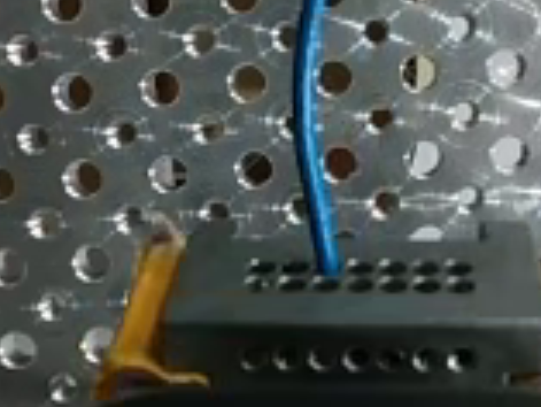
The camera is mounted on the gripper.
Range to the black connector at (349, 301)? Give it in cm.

11.3 cm

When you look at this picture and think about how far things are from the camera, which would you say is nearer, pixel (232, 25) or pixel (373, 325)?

Pixel (373, 325)

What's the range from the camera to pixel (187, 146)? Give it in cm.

24.7 cm

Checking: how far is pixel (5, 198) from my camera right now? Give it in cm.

25.3 cm

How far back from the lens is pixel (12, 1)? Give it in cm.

24.4 cm

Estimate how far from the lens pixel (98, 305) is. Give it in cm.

25.3 cm

